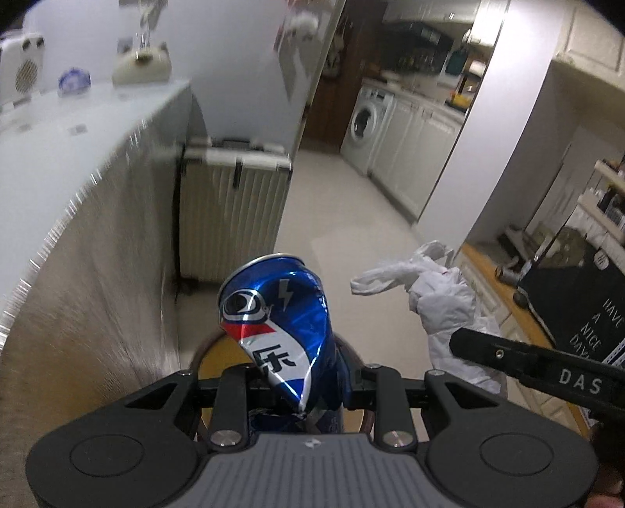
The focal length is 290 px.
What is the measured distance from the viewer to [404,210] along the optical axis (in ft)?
6.77

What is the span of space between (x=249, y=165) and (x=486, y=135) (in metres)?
1.36

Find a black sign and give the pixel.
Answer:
(586, 313)

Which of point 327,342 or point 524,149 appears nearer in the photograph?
point 327,342

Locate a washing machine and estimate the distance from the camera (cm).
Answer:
(365,123), 242.3 cm

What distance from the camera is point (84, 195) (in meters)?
0.15

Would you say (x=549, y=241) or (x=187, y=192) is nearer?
(x=187, y=192)

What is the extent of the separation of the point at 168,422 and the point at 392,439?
0.183 ft

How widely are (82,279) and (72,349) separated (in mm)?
49

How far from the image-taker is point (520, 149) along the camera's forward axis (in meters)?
1.11

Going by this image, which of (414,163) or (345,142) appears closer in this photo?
(414,163)

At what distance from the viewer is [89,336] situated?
0.17 m

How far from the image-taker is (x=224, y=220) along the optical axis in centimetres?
90.0

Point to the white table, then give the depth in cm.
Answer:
[78,164], 17.2 cm

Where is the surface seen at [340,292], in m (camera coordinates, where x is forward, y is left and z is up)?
(1.314, -0.130, -0.030)

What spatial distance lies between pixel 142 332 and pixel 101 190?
0.762 ft

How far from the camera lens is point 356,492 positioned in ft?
0.14

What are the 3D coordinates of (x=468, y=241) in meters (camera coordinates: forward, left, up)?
(1.526, -0.916, 0.258)

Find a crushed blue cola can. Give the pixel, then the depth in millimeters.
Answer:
(279, 324), 114 millimeters

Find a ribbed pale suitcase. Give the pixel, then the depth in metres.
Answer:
(234, 219), 0.906 metres

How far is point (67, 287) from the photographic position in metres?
0.13

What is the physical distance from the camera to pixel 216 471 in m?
0.05
